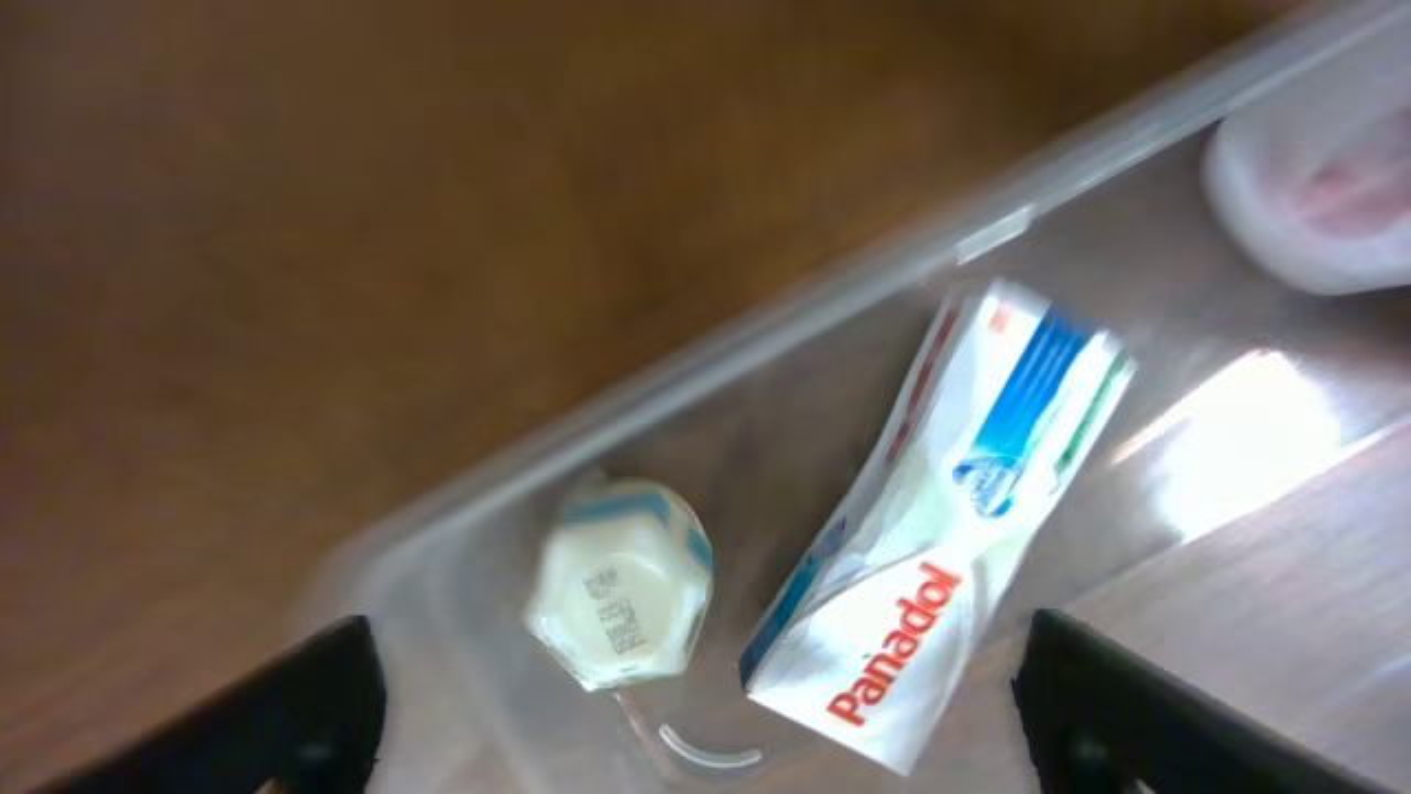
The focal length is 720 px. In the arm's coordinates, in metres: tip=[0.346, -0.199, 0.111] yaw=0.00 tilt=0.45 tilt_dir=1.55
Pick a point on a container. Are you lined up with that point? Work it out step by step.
Container: at (746, 422)
Spot straight below the gripper: (700, 531)
Offset right in the picture ≈ 0.013 m
Offset up in the picture ≈ 0.026 m
Picture right, in the arm's axes = (cos(yaw), sin(yaw)) = (cos(0.00), sin(0.00)) = (1.000, 0.000)
Picture up, in the arm's axes = (-sin(yaw), cos(yaw)) = (0.000, 1.000)
Move = offset right × picture right + offset up × picture up = 0.013 × (1.000, 0.000) + 0.026 × (0.000, 1.000) = (0.013, 0.026) m
Goal = tip + move = (0.346, -0.199) + (0.013, 0.026) = (0.359, -0.173) m
Length of the move = √(0.013² + 0.026²) = 0.029 m
Lined up (within 0.02 m)? 0.029 ≥ 0.02, so no
